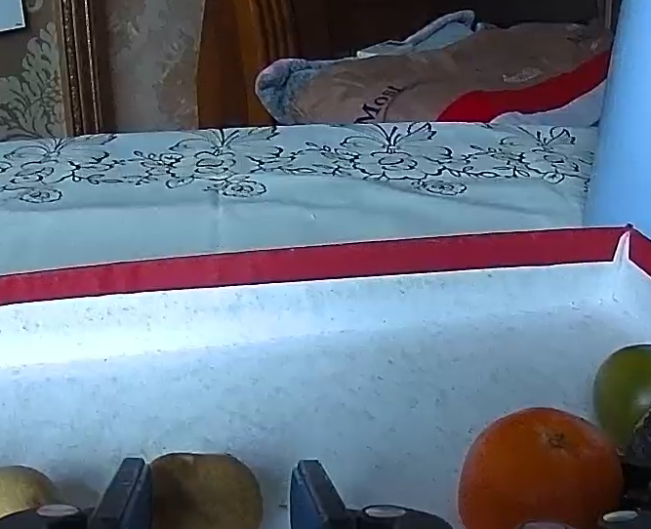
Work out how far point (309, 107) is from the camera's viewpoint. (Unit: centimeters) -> around 104.5 centimeters
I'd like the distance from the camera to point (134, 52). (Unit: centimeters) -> around 109.5 centimeters
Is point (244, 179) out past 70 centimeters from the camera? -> no
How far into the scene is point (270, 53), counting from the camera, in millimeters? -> around 1121 millimeters
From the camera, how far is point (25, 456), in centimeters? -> around 20.7 centimeters
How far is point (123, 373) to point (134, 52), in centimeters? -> around 95.2 centimeters
